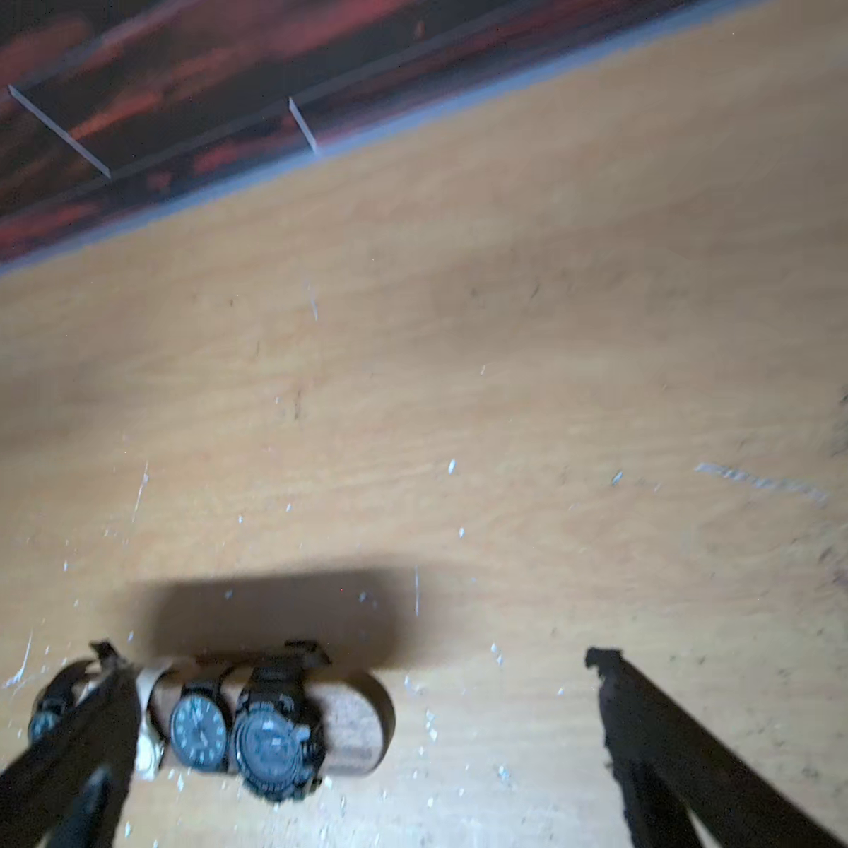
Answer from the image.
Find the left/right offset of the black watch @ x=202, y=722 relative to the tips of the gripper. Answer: left: 0.092 m
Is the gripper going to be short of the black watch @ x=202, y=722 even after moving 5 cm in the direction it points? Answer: yes
